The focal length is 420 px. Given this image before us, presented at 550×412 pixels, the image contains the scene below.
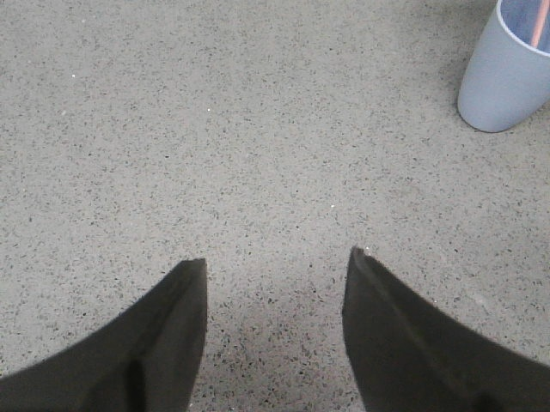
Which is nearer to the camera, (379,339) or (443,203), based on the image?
(379,339)

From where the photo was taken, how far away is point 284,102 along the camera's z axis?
39.4cm

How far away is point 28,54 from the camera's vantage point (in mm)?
415

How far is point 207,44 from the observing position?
42.7 centimetres

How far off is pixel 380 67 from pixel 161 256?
273 millimetres

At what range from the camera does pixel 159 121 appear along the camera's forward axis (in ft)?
1.251

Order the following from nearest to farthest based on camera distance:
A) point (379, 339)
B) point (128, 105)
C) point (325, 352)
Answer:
point (379, 339), point (325, 352), point (128, 105)

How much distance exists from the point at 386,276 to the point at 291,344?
21.2cm

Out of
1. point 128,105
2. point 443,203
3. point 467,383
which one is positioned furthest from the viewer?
point 128,105

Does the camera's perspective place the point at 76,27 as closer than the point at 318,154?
No

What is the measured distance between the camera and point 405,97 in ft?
1.312

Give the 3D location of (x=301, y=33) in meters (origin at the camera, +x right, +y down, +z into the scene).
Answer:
(0.026, -0.158, 0.437)

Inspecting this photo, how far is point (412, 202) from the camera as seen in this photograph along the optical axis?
0.348 meters

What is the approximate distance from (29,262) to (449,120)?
36.9cm

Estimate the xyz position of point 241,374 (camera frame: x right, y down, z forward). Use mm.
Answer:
(-23, 126, 285)

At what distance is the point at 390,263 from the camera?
32.3 cm

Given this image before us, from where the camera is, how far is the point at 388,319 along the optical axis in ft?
0.288

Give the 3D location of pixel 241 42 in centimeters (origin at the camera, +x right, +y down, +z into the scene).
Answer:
(-3.4, -14.7, 42.9)

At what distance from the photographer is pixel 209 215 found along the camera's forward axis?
339 millimetres

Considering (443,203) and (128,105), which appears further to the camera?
(128,105)

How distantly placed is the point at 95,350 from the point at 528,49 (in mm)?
316

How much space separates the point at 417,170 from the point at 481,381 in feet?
1.039

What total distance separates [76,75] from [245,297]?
0.269 m
